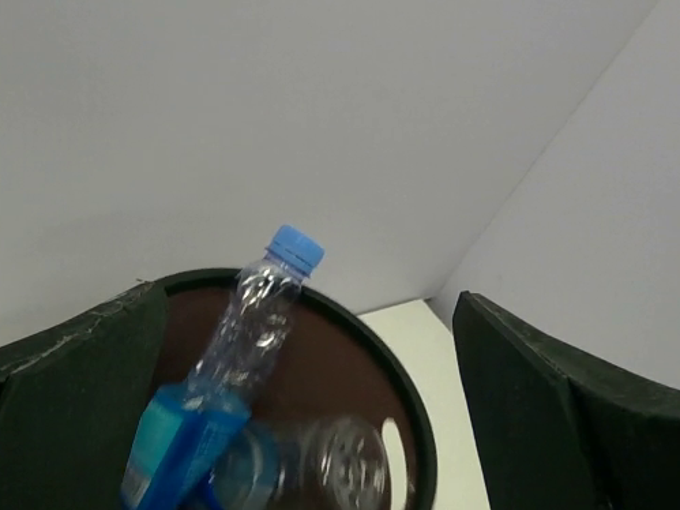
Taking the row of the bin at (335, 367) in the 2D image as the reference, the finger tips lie above it.
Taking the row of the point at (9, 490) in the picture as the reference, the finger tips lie above it.
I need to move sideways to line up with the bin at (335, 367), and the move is 1 cm to the right.
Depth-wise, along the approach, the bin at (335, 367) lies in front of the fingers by 8 cm.
